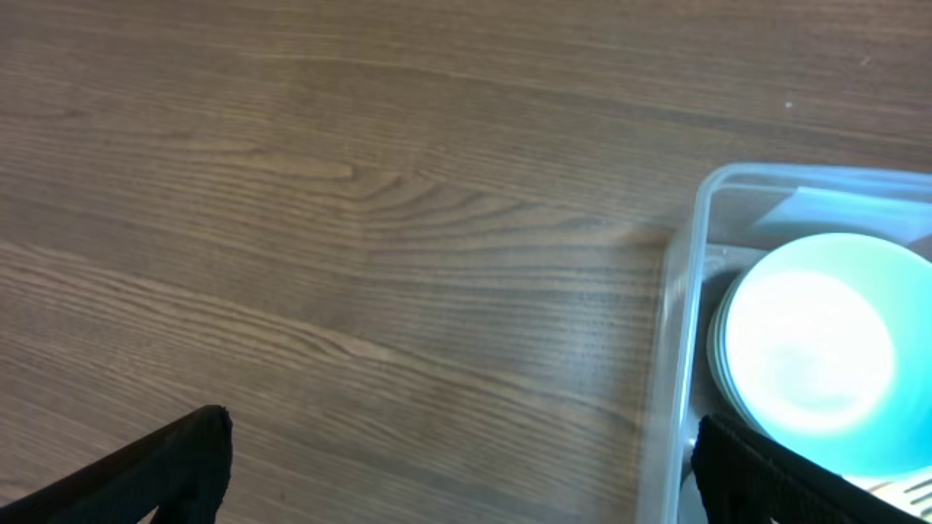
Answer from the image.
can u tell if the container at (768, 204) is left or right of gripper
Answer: Right
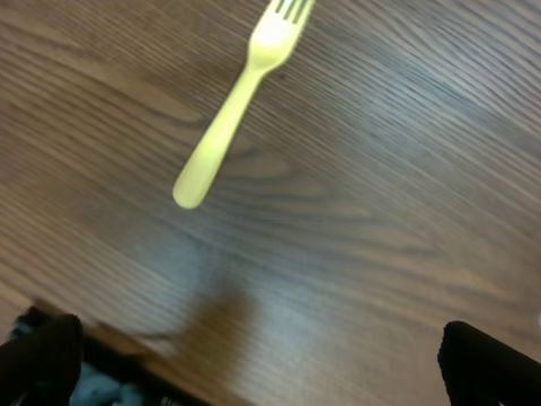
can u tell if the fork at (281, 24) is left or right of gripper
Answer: Right
